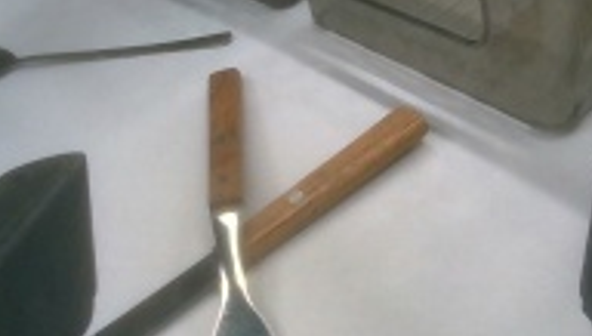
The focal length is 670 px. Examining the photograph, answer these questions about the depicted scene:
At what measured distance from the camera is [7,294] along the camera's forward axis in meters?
0.069

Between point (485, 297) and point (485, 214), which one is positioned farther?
point (485, 214)

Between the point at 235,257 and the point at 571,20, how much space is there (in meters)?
0.144

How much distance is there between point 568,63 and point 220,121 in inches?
5.54

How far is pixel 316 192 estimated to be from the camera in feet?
0.845

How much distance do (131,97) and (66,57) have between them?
0.217ft

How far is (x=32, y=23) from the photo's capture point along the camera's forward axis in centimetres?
42.0

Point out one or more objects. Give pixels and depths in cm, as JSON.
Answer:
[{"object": "knife", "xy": [312, 192], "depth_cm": 25.8}, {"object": "spoon", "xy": [63, 57], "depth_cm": 38.2}, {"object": "fork", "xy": [238, 297], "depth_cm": 24.4}]

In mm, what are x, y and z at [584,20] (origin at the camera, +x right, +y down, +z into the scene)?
(98, -51, 229)

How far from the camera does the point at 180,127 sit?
1.048ft

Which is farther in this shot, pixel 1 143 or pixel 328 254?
pixel 1 143

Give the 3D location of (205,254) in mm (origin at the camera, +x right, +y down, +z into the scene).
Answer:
(-36, 34, 263)

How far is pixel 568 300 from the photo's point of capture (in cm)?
21.9

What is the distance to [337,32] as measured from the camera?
339 millimetres

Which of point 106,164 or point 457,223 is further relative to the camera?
point 106,164

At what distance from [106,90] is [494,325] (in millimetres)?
232

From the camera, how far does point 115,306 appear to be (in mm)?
254

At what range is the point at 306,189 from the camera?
259mm
